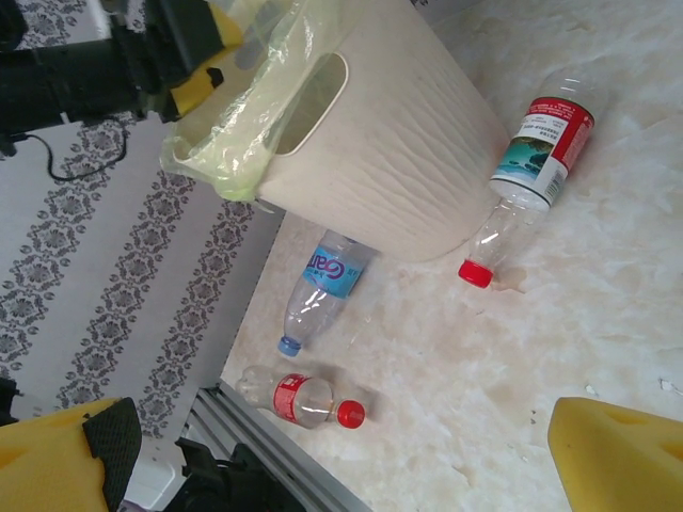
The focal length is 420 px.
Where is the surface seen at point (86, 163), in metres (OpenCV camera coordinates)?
(-0.425, -0.161, 0.693)

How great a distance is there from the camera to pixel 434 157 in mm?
397

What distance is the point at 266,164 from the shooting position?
346mm

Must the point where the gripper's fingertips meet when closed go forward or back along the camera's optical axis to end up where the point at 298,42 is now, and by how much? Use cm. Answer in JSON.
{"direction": "forward", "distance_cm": 19.5}

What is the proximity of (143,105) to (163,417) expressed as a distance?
65.9cm

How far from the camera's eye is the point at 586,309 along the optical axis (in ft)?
1.19

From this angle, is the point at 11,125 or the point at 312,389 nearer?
the point at 11,125

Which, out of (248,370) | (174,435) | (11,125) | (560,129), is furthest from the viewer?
(174,435)

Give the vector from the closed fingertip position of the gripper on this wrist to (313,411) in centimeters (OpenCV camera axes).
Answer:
(-3.5, 14.8, 41.7)

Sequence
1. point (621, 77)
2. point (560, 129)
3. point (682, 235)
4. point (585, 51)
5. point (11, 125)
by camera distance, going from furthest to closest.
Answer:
point (585, 51)
point (621, 77)
point (560, 129)
point (682, 235)
point (11, 125)

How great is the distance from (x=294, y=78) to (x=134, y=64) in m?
0.12

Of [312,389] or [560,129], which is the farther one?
[312,389]

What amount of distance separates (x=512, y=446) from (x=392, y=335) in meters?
0.19

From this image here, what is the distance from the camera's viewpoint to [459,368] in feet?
1.43

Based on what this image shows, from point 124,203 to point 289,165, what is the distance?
1.661ft

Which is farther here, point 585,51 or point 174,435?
point 174,435

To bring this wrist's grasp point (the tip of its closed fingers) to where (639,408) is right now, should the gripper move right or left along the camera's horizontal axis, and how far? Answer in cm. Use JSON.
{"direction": "right", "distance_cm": 22.3}

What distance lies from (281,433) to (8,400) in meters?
0.34

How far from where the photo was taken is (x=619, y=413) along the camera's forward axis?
0.268 feet

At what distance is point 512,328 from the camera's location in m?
0.41

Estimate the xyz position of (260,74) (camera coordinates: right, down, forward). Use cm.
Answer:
(-5.7, -13.2, 29.6)

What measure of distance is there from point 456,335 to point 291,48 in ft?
1.06

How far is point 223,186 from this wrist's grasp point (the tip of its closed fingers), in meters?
0.30

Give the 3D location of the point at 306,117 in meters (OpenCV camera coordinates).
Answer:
(-0.028, -0.114, 0.336)

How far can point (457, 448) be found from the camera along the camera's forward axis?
0.40 metres

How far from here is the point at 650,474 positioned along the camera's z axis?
6.5cm

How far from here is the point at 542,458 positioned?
13.64 inches
